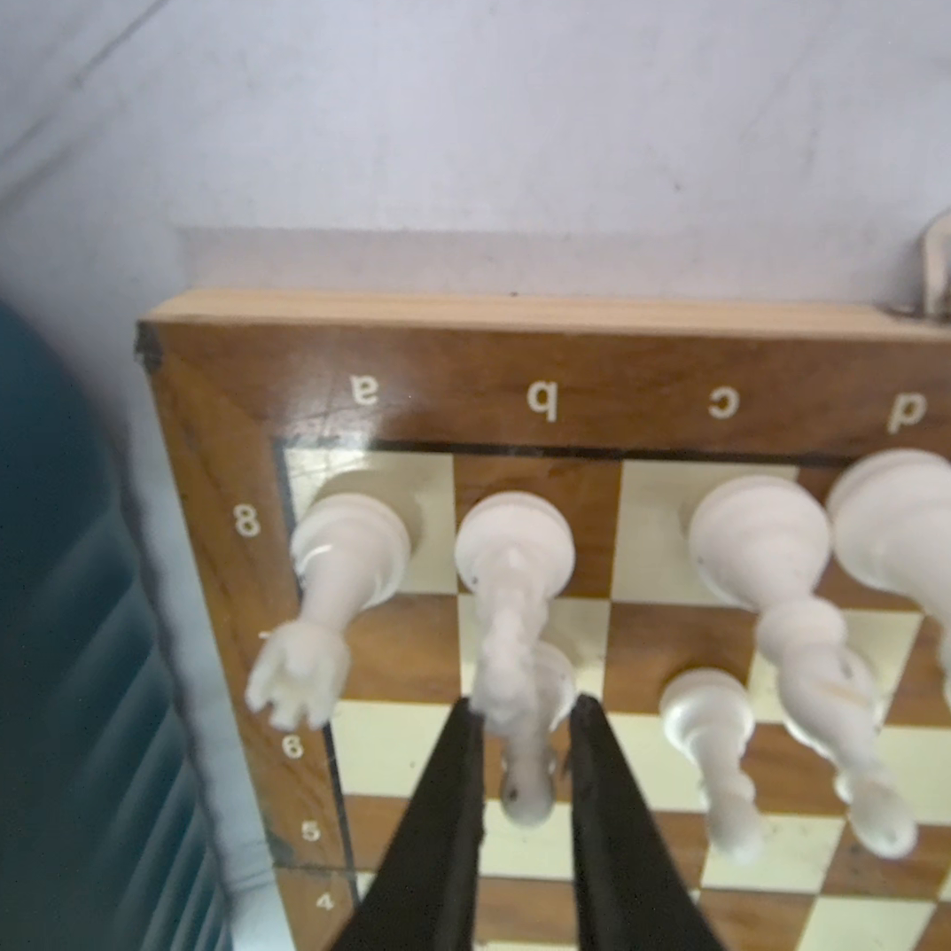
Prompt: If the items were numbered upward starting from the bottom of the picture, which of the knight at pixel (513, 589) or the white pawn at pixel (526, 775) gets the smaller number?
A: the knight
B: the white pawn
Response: B

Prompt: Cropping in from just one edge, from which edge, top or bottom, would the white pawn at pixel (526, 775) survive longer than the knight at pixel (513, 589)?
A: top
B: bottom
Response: A

